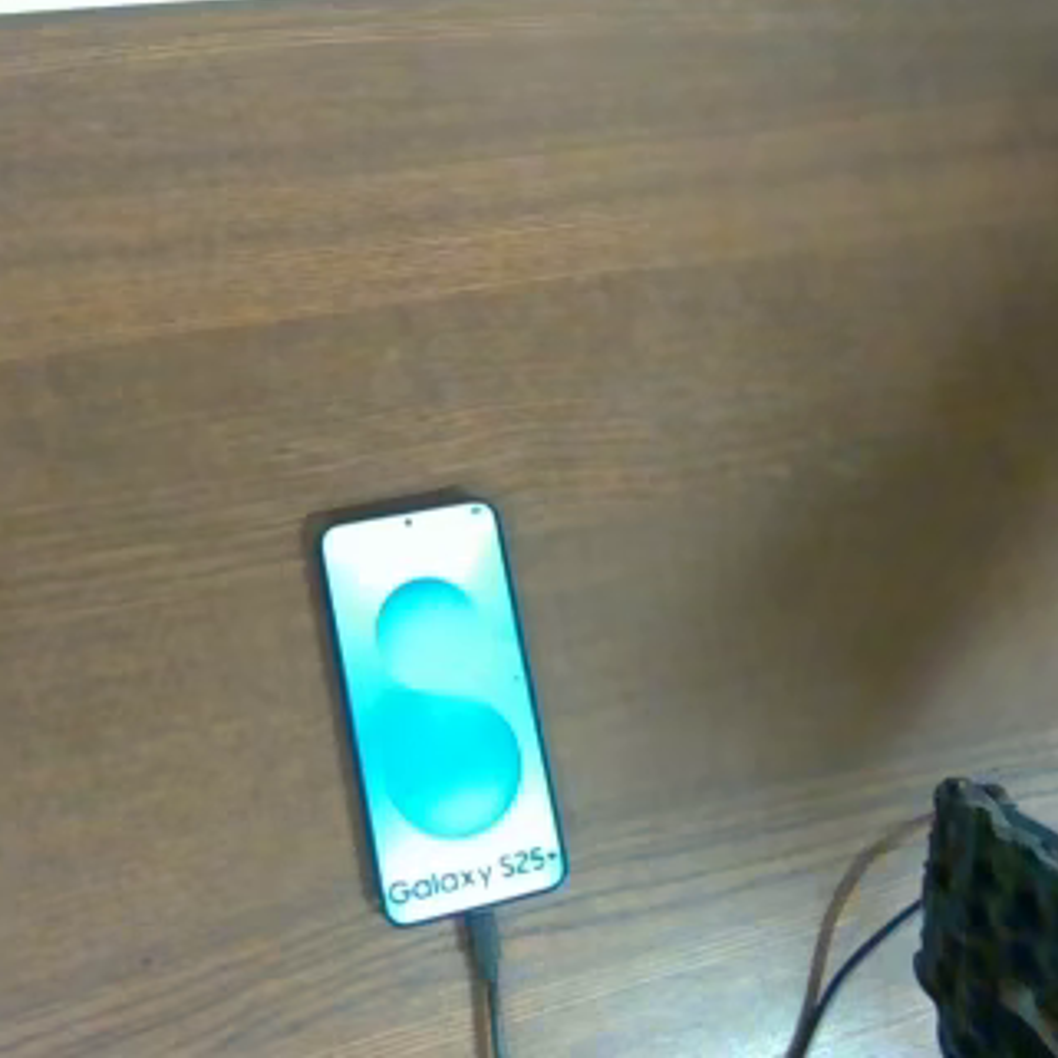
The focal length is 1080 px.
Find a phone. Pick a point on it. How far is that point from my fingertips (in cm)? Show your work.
Where the fingertips would meet: pixel (430, 847), depth ≈ 9.5 cm
Phone: pixel (443, 713), depth ≈ 42.4 cm
Ahead = object depth − fingertip depth = 42.4 − 9.5 = 32.9 cm
Right of the fingertips ≈ 0.2 cm
Down from the fingertips ≈ 6.3 cm
Distance = √(ahead² + right² + down²) = √(32.9² + 0.2² + 6.3²) = 33.5 cm
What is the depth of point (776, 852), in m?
0.453
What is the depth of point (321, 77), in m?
0.473
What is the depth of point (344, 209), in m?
0.464
